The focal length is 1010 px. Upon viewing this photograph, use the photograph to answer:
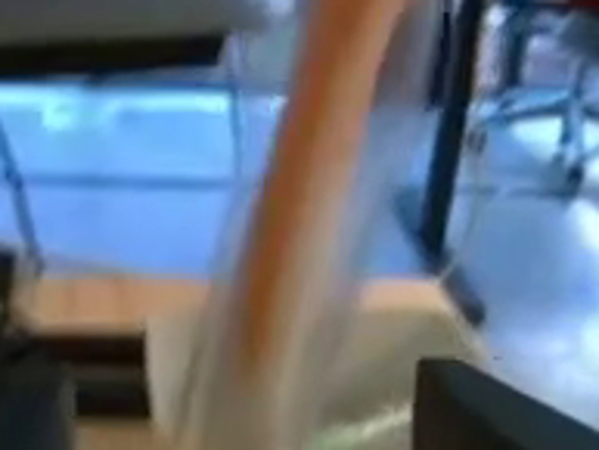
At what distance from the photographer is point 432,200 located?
278.2 cm

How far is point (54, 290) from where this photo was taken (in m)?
0.765

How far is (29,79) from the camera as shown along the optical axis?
95.7 cm

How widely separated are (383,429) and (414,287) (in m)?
0.291

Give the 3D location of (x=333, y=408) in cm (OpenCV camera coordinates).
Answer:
(2.0, 11.9, 66.0)

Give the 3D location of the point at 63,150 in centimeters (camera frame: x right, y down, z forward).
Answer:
(-76.3, -24.0, 315.1)

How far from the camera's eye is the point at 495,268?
283.5cm

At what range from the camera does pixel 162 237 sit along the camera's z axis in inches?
105.36

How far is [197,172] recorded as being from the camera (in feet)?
10.184

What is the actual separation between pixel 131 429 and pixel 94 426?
24 mm

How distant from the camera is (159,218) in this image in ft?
9.101

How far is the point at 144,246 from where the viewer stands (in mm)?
2624

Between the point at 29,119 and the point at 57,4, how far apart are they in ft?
7.833

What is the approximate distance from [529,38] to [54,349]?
318.9cm

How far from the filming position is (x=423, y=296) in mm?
833

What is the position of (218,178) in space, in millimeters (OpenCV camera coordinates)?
(-258, -145, 3098)

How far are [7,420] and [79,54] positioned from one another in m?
0.917
